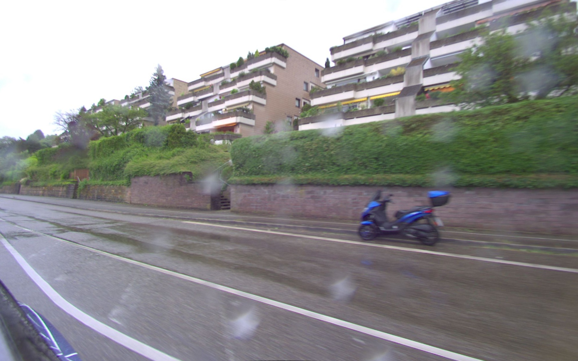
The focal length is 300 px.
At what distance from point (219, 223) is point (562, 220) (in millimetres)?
10510

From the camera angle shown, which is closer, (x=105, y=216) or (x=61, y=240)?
(x=61, y=240)

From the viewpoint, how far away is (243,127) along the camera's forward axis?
33790 millimetres

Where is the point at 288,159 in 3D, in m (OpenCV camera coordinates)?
(0.18, -0.83, 13.05)

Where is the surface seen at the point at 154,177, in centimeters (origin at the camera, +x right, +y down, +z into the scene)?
(-842, -14, 1944)

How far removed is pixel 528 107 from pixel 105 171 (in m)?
29.3

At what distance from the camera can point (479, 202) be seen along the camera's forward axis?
9.30m

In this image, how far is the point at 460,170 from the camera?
31.1 feet

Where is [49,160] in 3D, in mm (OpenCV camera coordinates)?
(-27122, -2150, 34726)

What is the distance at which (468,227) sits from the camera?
9020 millimetres

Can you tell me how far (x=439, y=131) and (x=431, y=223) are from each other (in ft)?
13.2

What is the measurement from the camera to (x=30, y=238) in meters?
8.58

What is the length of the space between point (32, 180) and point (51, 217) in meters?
40.9

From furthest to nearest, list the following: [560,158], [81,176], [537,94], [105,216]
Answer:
[81,176], [105,216], [537,94], [560,158]

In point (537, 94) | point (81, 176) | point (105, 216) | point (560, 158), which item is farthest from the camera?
point (81, 176)

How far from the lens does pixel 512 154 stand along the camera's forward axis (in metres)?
8.66

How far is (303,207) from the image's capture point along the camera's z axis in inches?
496

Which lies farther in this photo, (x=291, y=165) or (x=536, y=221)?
(x=291, y=165)

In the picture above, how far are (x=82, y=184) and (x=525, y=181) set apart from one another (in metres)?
32.4

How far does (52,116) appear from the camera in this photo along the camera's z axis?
35671 millimetres

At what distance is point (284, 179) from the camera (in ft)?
42.3

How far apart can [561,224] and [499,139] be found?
2762mm

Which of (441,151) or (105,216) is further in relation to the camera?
(105,216)
